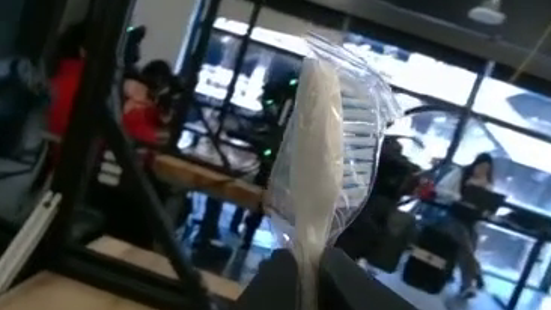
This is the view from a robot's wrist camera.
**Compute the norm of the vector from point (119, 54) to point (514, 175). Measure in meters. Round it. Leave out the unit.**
4.5

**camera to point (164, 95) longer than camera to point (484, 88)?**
no

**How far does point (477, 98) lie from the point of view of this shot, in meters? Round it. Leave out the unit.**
4.4

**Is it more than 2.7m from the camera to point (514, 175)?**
yes

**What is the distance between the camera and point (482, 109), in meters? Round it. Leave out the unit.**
4.4

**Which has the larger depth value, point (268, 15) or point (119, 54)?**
point (268, 15)

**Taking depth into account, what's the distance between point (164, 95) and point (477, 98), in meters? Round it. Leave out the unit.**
3.3

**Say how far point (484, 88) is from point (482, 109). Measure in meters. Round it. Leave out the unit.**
0.2

